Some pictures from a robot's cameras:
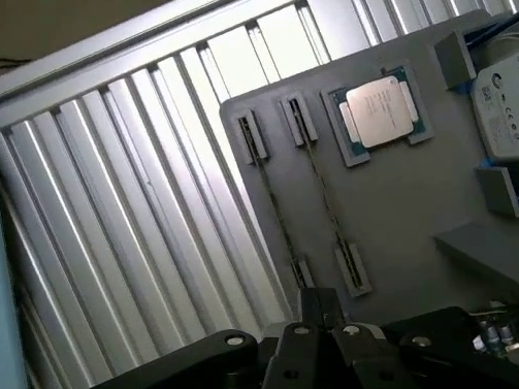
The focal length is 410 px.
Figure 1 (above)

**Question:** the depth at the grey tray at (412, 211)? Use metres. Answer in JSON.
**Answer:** {"answer_m": 0.289}

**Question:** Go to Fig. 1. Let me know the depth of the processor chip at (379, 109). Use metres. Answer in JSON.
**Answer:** {"answer_m": 0.272}

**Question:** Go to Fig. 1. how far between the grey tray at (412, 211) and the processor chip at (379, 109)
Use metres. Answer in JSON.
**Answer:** {"answer_m": 0.078}

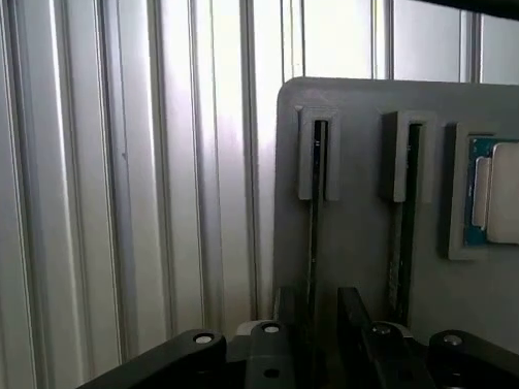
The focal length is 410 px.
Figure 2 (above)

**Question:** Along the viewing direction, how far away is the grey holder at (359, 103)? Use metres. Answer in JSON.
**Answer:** {"answer_m": 0.170}

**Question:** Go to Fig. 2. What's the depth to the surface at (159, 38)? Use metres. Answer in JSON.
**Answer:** {"answer_m": 0.182}

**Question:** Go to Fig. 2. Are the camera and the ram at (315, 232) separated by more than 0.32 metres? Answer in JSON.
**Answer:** {"answer": false}

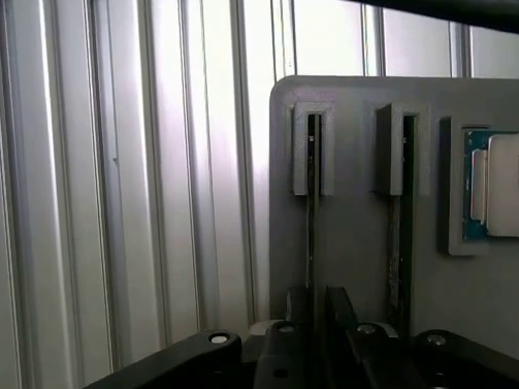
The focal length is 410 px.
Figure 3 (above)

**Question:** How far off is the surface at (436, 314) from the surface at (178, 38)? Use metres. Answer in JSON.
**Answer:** {"answer_m": 0.167}

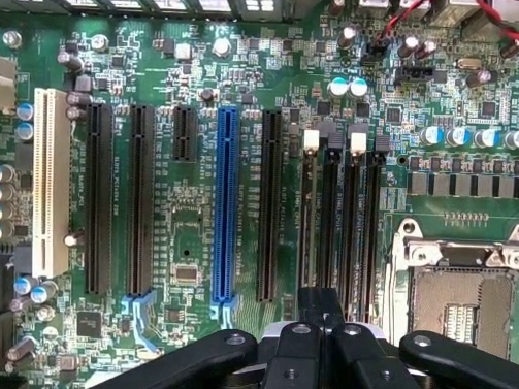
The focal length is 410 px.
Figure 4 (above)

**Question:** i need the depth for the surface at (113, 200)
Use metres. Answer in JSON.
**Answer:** {"answer_m": 0.202}

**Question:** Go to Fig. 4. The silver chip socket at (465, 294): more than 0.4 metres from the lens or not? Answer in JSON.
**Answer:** {"answer": false}

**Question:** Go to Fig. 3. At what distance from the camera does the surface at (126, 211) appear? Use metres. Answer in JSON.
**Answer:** {"answer_m": 0.186}

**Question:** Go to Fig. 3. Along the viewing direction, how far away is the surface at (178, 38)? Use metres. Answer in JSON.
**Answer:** {"answer_m": 0.181}

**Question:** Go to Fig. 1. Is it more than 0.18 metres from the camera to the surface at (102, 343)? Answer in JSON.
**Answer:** {"answer": true}

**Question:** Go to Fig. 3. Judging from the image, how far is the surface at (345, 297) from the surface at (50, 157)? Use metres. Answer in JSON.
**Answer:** {"answer_m": 0.140}

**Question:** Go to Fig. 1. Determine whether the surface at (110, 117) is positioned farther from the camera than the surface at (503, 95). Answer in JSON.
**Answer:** {"answer": true}

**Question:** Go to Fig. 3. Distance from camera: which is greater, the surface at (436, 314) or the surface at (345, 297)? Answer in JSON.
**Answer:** {"answer": "surface at (436, 314)"}

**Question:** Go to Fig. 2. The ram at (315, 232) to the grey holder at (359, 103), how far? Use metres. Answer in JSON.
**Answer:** {"answer_m": 0.058}

